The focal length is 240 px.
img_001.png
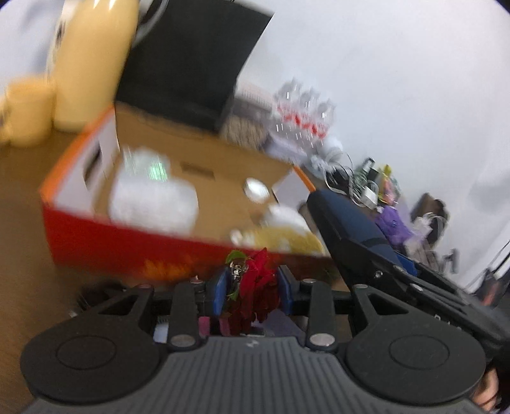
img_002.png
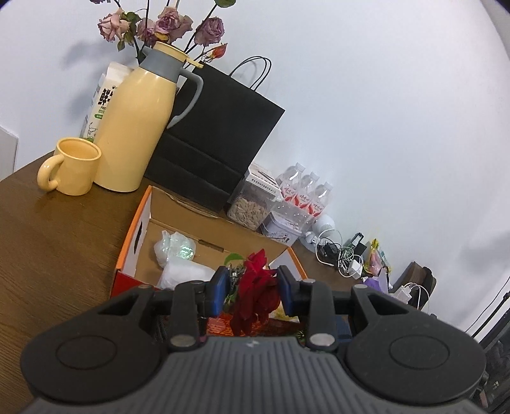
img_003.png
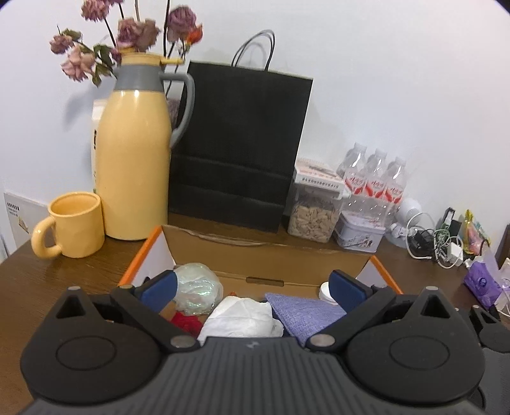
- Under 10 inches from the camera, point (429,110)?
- no
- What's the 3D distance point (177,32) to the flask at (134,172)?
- about 10.0 inches
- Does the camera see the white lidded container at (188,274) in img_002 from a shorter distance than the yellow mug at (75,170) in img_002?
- yes
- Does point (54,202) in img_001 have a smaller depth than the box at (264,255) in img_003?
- yes
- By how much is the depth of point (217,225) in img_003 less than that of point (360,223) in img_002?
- 15.3 inches
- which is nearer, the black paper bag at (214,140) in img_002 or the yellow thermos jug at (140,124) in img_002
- the yellow thermos jug
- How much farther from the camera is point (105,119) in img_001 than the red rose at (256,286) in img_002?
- 4.2 inches
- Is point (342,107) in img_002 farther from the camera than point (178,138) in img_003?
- yes
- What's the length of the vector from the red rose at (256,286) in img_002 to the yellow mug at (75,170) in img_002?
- about 14.8 inches
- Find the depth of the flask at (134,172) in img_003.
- about 13.2 inches
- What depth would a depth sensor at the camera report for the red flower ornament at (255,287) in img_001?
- about 5.0 inches
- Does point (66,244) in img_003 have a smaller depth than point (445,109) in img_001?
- yes
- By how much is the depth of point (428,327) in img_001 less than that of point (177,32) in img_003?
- 9.8 inches
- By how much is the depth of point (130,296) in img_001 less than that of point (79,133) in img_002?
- 19.4 inches
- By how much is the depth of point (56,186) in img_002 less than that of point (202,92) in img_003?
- 4.5 inches
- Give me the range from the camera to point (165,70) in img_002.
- about 14.5 inches
